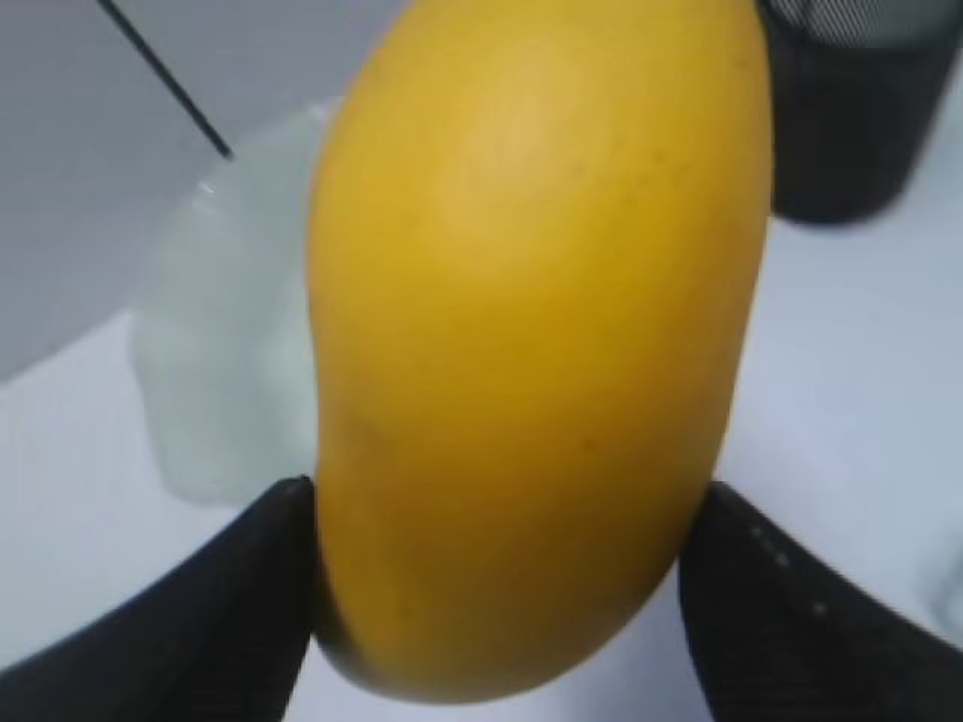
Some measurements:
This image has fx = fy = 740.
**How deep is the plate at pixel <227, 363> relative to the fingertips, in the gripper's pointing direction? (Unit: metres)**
0.204

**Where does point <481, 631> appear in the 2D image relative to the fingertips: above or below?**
below

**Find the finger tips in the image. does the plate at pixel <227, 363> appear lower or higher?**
higher

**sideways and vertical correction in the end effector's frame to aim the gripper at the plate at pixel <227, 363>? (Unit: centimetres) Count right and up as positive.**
(-11.7, -5.4)

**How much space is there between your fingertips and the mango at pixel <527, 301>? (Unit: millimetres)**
60

